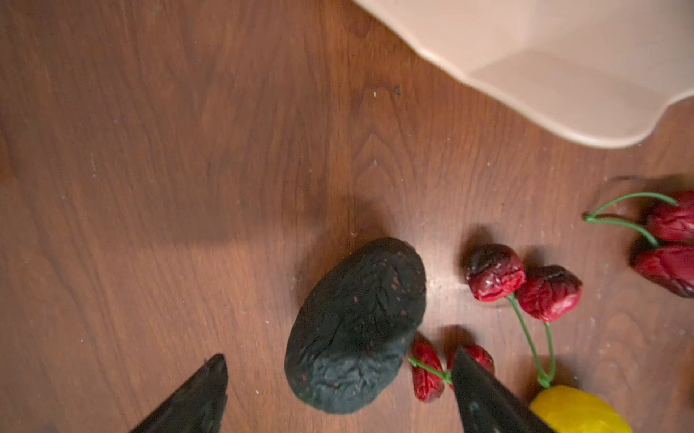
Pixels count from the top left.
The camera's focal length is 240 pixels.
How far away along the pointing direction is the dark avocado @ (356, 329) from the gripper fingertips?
About 0.016 m.
